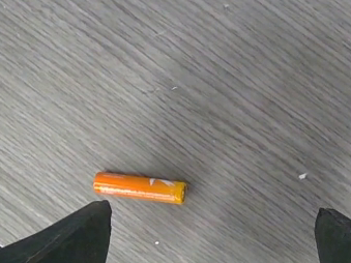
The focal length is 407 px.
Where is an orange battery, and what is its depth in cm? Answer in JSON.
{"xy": [141, 188], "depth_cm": 18.5}
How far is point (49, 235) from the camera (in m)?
0.109
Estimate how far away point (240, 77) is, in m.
0.176
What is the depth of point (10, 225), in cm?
20.9
